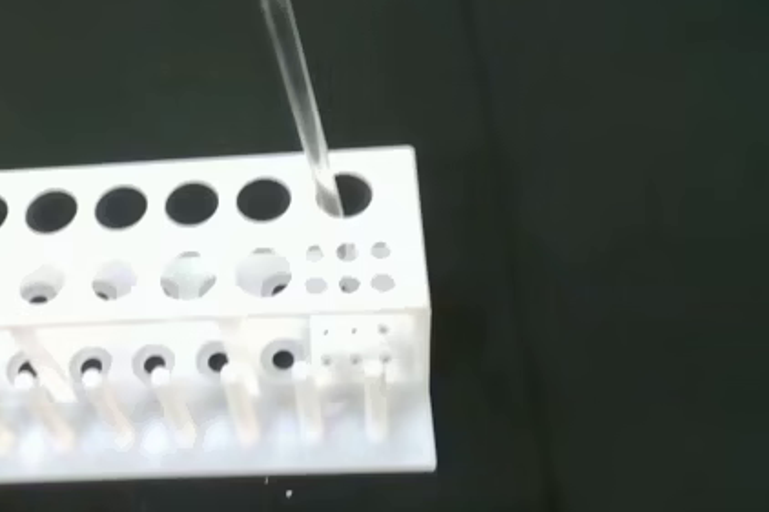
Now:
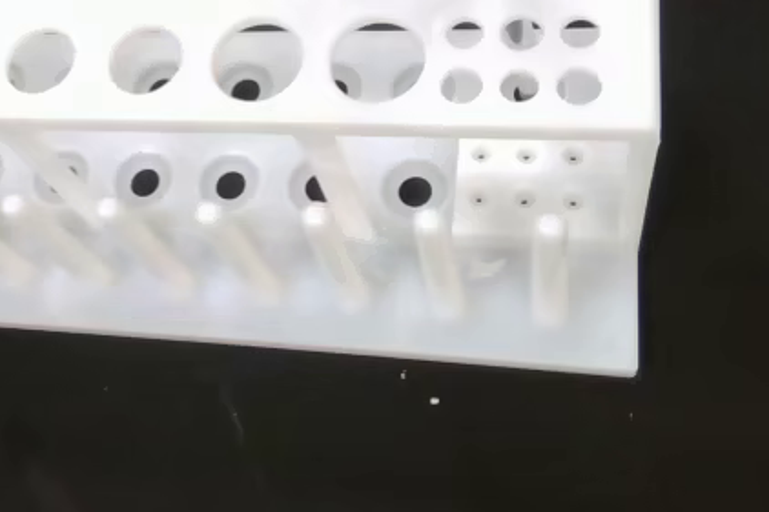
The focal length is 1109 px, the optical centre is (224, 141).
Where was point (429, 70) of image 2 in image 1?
[294, 277]
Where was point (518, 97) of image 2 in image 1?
[347, 290]
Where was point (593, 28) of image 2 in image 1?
[387, 247]
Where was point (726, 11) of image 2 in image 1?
[468, 230]
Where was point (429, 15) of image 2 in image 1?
[291, 243]
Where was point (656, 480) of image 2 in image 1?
out of view
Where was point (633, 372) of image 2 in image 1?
[433, 467]
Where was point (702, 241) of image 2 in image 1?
[467, 379]
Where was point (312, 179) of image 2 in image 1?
[216, 355]
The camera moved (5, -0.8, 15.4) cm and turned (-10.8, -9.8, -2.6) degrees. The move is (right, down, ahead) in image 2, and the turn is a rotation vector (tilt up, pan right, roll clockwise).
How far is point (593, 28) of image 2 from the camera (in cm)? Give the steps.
Same point in image 1: (387, 247)
Lens distortion: small
Corrected for the turn = (387, 247) rotated by (10.8, 9.8, 2.6) degrees = (588, 49)
Shift in y = 49 - 28 = 21 px
Pixels from centre = 49 - 141 = -92 px
Depth = (focal length × move down - pixels from centre × move ahead) / shift = (1109 × (-0.8) - (-92) × 15.4) / 21 = (-887.2 - (-1416.8)) / 21 = 529.6 / 21 = 25.2 cm
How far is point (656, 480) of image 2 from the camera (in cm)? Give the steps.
Same point in image 1: out of view, so can't triangulate
Estimated depth ≈ 28.5 cm
